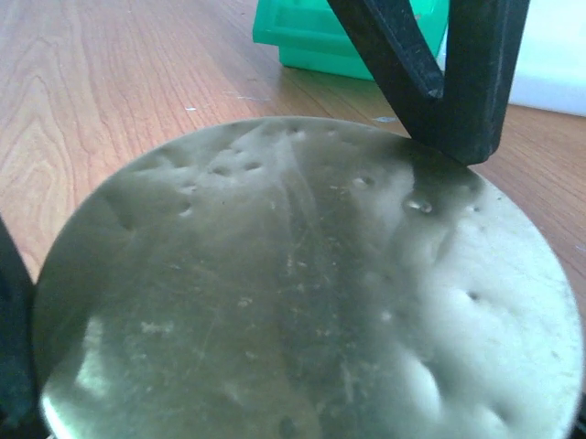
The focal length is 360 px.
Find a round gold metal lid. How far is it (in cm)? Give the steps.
Position in the image: (277, 278)
Endpoints: (39, 278), (565, 278)
Size in pixels = 565 - 39 = 526 px
True size ~ 7.9 cm
Distance = focal length * true size / size in pixels = 360 * 7.9 / 526 = 5.4 cm
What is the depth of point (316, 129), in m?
0.084
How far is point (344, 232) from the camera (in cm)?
6.1
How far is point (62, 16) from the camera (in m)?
0.360
